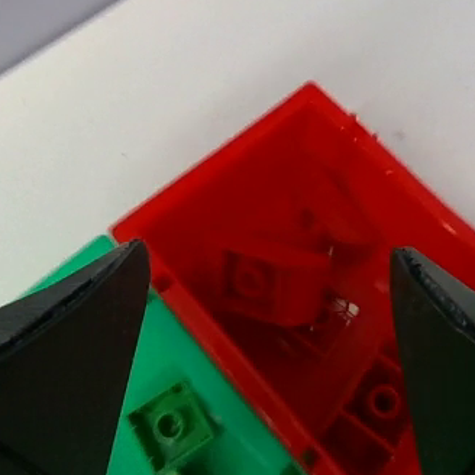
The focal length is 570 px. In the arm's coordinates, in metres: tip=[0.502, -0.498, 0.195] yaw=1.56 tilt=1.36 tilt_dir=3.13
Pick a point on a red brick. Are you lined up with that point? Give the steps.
Red brick: pixel (270, 278)
Where the gripper would land if lowered straight down: (272, 362)
Gap right in the image ≈ -0.001 m
Gap up in the image ≈ 0.033 m
Image right, in the arm's axes = (cos(yaw), sin(yaw)) = (cos(1.56), sin(1.56)) = (0.011, 1.000)
Image up, in the arm's axes = (-sin(yaw), cos(yaw)) = (-1.000, 0.011)
Move = gap right × image right + gap up × image up = -0.001 × (0.011, 1.000) + 0.033 × (-1.000, 0.011) = (-0.033, -0.001) m
New position = tip + move = (0.502, -0.498) + (-0.033, -0.001) = (0.469, -0.499) m
Distance to move = √((-0.033)² + (-0.001)²) = 0.033 m
Lined up (within 0.02 m)? 0.033 ≥ 0.02, so no
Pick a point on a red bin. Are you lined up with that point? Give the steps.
Red bin: pixel (465, 257)
Where the gripper would land if lowered straight down: (272, 362)
Gap right in the image ≈ 0.085 m
Gap up in the image ≈ 0.036 m
Image right, in the arm's axes = (cos(yaw), sin(yaw)) = (cos(1.56), sin(1.56)) = (0.011, 1.000)
Image up, in the arm's axes = (-sin(yaw), cos(yaw)) = (-1.000, 0.011)
Move = gap right × image right + gap up × image up = 0.085 × (0.011, 1.000) + 0.036 × (-1.000, 0.011) = (-0.035, 0.085) m
New position = tip + move = (0.502, -0.498) + (-0.035, 0.085) = (0.467, -0.413) m
Distance to move = √((-0.035)² + 0.085²) = 0.092 m
Lined up (within 0.02 m)? 0.092 ≥ 0.02, so no
